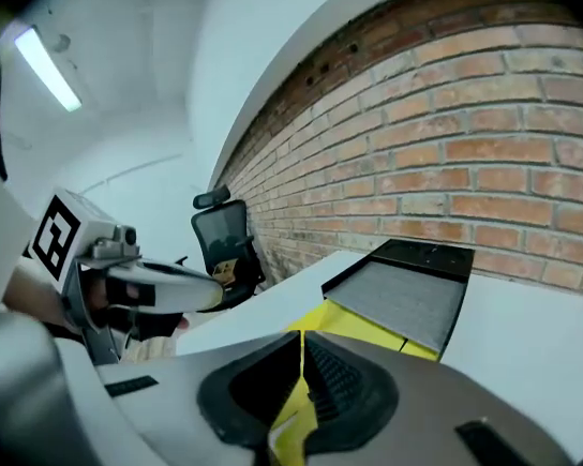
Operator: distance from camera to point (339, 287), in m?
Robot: 0.269 m
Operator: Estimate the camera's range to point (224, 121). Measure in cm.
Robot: 82.4 cm
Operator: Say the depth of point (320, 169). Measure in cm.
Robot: 56.8 cm
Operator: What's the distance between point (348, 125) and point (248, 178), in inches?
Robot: 34.8 in
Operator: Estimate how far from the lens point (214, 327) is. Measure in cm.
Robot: 33.7 cm
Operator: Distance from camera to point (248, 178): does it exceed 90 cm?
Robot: yes
